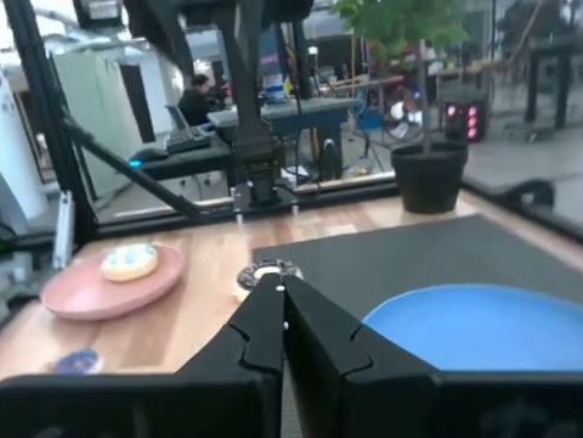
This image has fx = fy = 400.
Q: What is the depth gap between the gripper fingertips and the blue plate at 475,327, along the approach direction only, in m? Just the number.
A: 0.197
Q: Looking through the gripper camera, what's the vertical distance between the gripper's aim line and the blue plate at 475,327, in m?
A: 0.154 down
Q: In which lateral direction, left or right, does the blue plate at 475,327 sit relative to the gripper?
A: right
